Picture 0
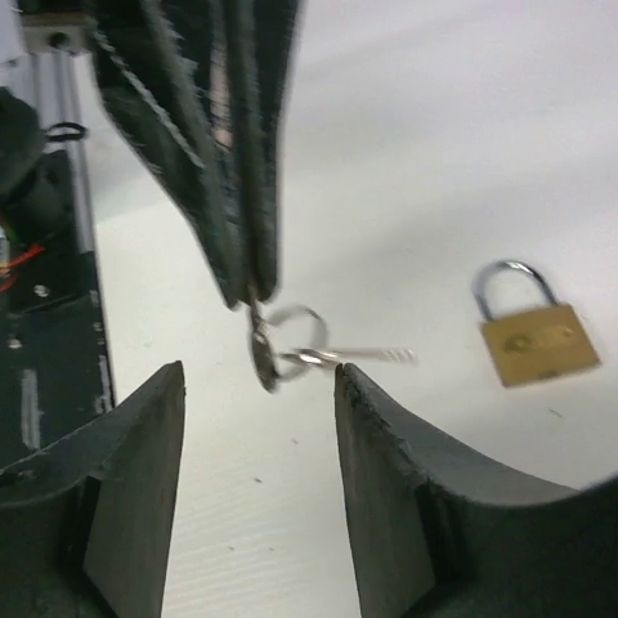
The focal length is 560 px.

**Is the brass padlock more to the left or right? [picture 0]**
right

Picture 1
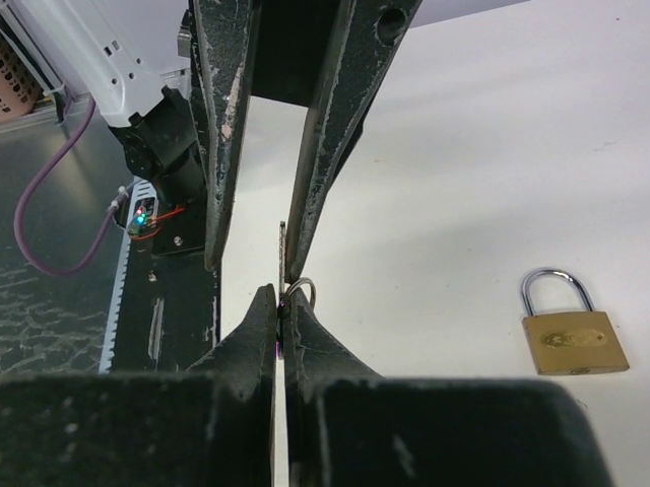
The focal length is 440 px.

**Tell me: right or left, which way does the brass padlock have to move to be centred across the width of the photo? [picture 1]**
left

